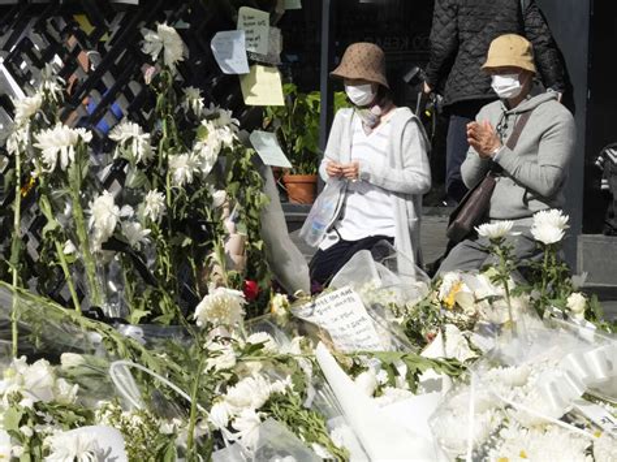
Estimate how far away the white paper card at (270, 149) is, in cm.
519.6
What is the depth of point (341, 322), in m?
3.552
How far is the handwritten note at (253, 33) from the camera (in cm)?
501.8
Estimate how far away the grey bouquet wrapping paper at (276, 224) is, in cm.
529.4
